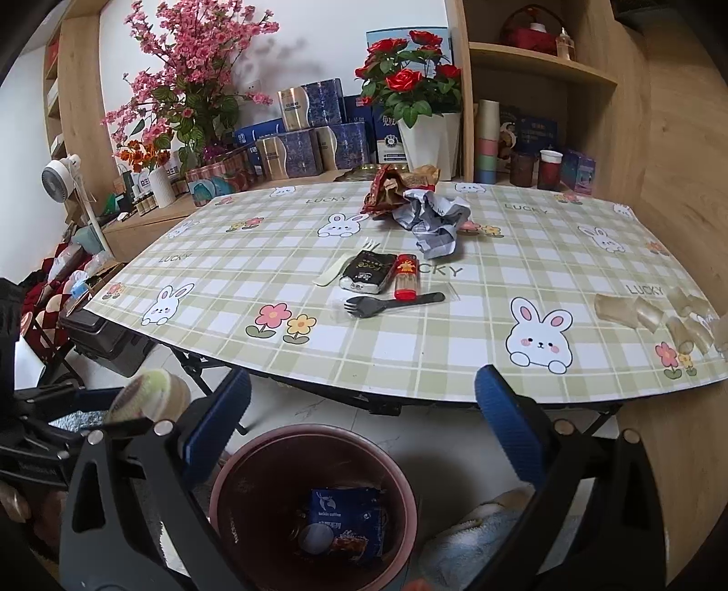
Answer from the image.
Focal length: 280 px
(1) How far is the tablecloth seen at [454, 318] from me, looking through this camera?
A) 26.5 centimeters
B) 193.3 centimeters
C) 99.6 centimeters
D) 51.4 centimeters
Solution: A
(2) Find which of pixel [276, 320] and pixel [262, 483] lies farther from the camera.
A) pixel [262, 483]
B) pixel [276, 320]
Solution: A
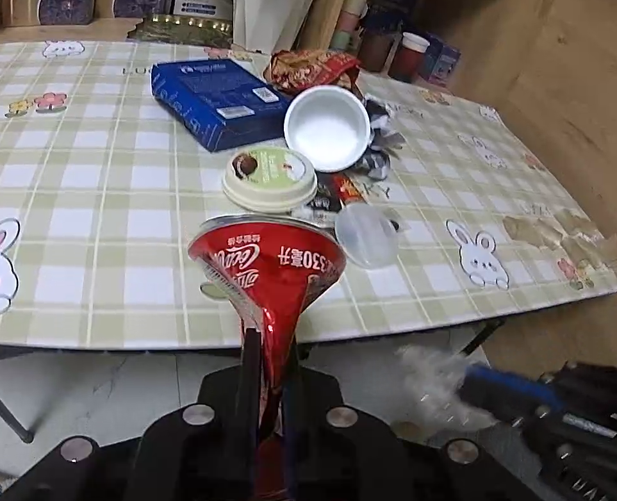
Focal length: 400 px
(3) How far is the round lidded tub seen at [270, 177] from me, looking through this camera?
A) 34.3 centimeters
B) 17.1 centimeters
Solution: A
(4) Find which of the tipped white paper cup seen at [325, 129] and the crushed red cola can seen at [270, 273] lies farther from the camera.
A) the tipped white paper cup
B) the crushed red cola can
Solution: A
